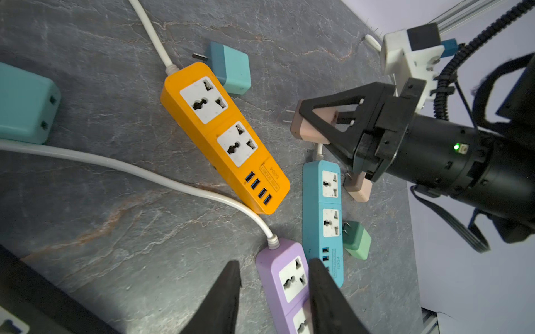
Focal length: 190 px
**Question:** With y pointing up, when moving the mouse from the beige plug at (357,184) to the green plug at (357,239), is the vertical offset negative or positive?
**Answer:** negative

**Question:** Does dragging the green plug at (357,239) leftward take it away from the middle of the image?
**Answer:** no

